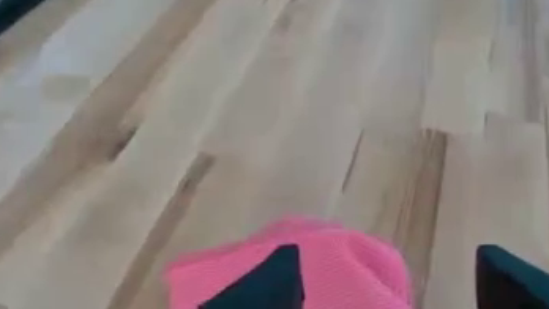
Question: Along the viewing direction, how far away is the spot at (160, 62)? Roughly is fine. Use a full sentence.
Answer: The spot at (160, 62) has a depth from the camera of 0.39 m.

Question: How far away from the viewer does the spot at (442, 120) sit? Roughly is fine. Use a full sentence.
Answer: From the viewpoint of this photo, the spot at (442, 120) is 0.34 m away.

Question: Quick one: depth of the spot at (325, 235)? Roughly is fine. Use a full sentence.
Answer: From the lens, the spot at (325, 235) is about 0.24 m away.

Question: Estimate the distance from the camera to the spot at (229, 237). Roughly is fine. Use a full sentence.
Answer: The estimated depth of the spot at (229, 237) from the camera is 0.28 m.

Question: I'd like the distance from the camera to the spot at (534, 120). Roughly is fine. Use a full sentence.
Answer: In this image, the depth of the spot at (534, 120) is roughly 0.34 m.

